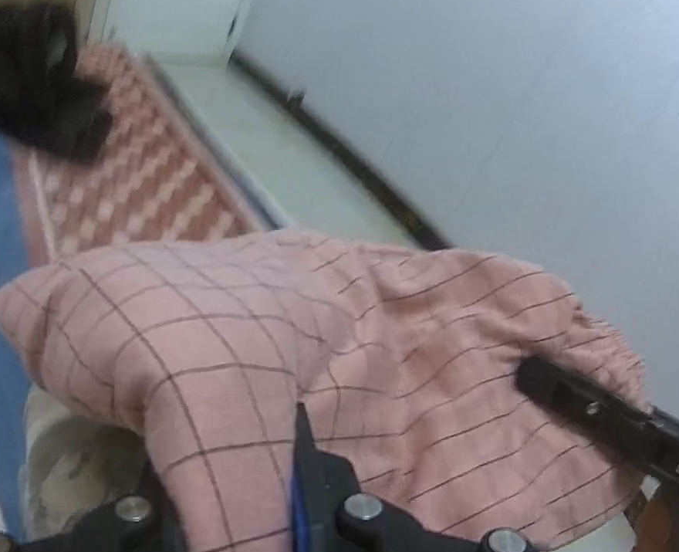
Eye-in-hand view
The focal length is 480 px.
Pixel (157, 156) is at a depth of 0.64 m.
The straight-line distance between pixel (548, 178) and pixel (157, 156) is 1.28 m.
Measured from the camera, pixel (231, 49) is 2.50 m away.
